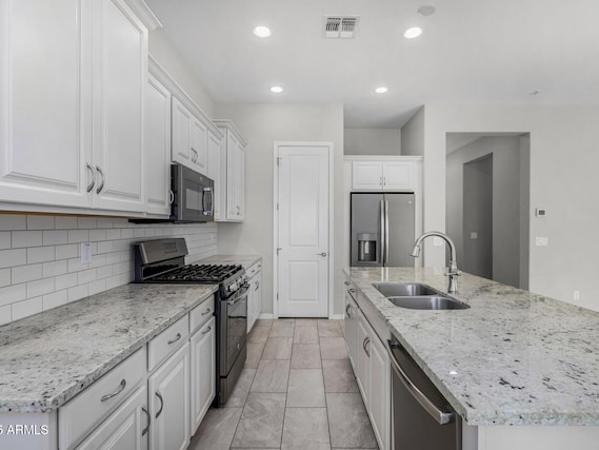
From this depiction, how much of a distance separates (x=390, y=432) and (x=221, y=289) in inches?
51.2

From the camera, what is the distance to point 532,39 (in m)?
2.71

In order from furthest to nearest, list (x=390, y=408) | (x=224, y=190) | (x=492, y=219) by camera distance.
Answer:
(x=492, y=219), (x=224, y=190), (x=390, y=408)

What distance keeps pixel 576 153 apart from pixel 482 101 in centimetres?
151

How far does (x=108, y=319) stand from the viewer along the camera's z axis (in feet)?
4.50

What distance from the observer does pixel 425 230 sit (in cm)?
426

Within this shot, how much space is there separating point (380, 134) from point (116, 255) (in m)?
4.72

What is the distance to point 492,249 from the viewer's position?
219 inches

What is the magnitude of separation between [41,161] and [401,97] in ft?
13.2

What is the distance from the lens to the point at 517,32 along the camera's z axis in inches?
103

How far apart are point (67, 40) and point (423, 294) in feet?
7.42

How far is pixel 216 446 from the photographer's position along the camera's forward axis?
1.84 meters

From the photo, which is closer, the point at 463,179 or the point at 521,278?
the point at 521,278

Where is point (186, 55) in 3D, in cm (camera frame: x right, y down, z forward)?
(-113, -171, 314)

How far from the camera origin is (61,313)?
57.8 inches

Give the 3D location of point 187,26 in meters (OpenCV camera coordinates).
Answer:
(-0.95, -1.69, 2.67)

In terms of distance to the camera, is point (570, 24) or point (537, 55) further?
point (537, 55)

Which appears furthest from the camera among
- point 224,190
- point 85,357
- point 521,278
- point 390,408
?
point 521,278

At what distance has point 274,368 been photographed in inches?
111

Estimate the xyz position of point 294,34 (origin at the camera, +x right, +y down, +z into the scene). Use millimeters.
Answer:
(-41, -1678, 2714)

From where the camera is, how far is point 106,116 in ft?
4.59

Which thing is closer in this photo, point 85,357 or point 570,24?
point 85,357

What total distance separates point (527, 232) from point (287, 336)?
3.60 metres
